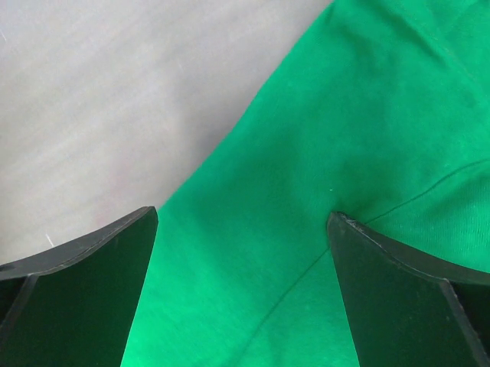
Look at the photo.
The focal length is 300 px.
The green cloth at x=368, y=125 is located seven centimetres from the end effector's fingertips.
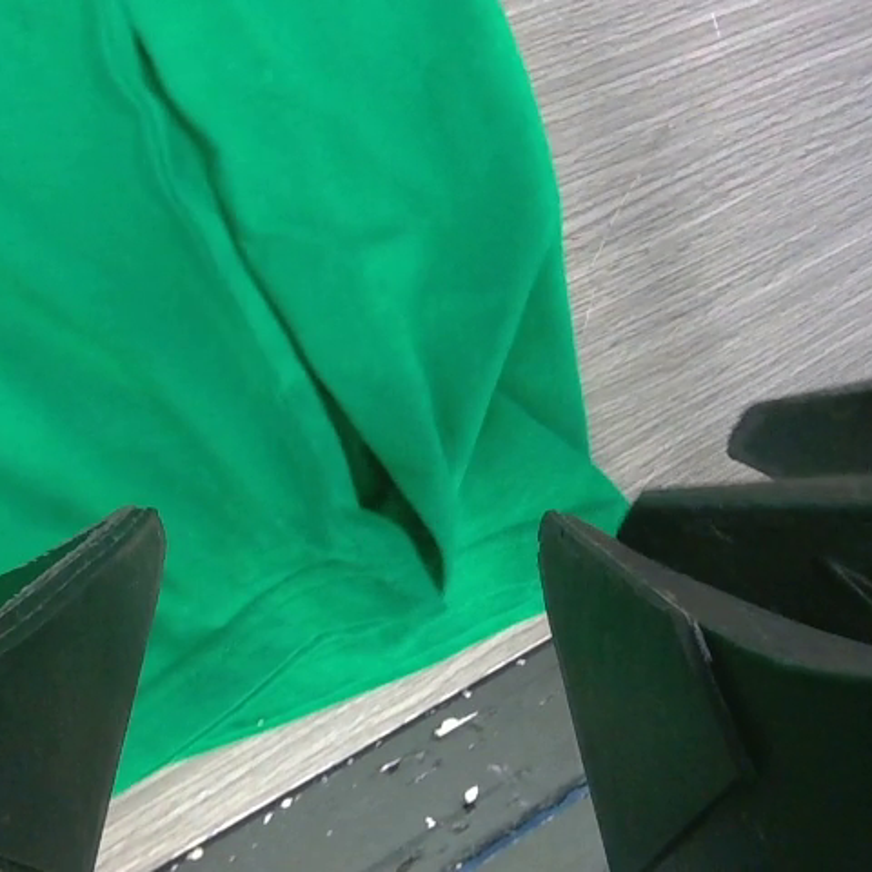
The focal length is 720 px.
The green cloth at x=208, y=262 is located nine centimetres from the end effector's fingertips.
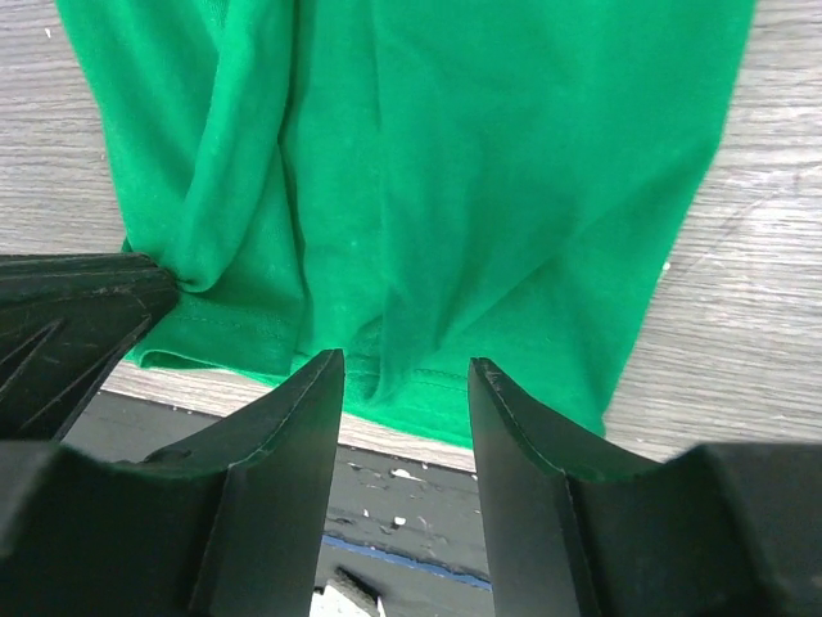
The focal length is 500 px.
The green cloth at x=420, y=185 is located six centimetres from the end effector's fingertips.
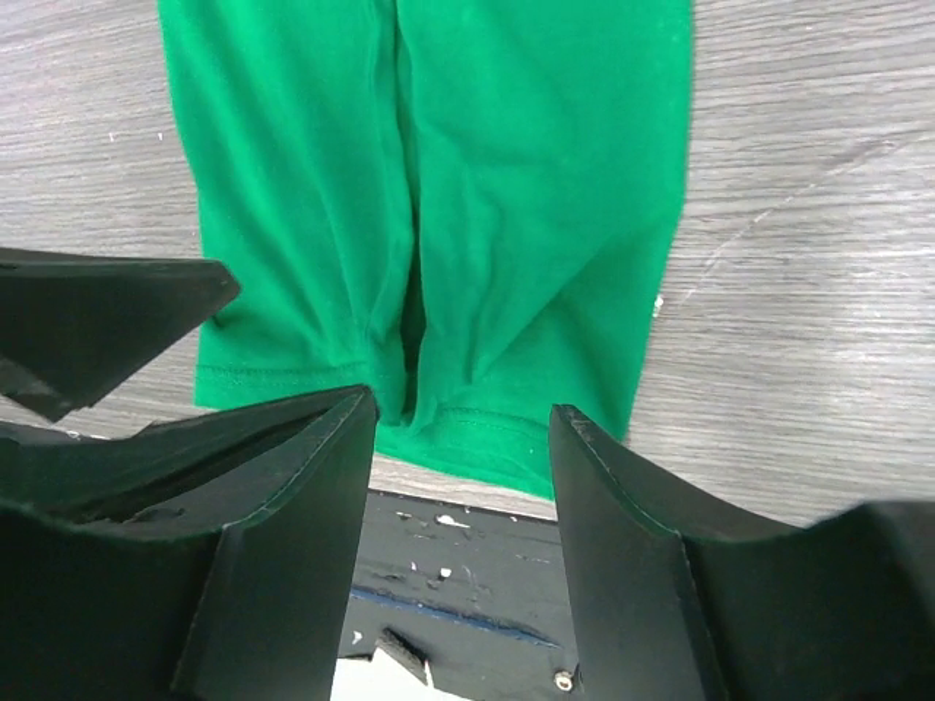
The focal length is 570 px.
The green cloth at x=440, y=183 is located eleven centimetres from the end effector's fingertips.
